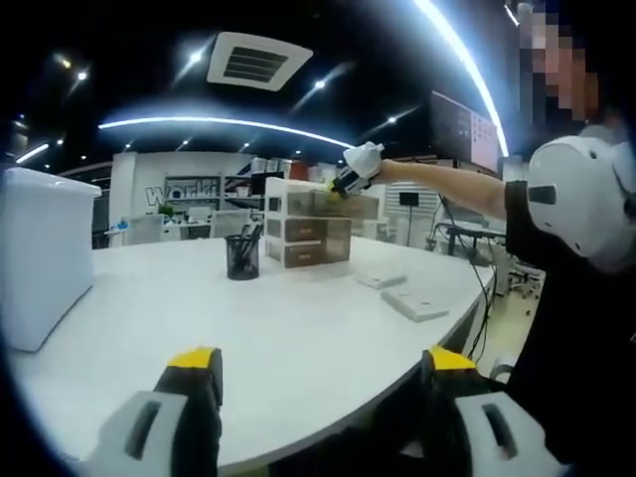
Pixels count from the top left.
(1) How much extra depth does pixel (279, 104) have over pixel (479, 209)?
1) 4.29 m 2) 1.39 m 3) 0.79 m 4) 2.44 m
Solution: 4) 2.44 m
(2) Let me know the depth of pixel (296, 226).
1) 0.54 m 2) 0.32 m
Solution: 1) 0.54 m
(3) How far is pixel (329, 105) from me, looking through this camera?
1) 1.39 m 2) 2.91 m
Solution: 2) 2.91 m
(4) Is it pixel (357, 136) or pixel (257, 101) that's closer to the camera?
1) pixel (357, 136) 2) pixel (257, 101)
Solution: 2) pixel (257, 101)
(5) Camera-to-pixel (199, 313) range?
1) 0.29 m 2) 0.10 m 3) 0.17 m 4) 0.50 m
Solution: 1) 0.29 m
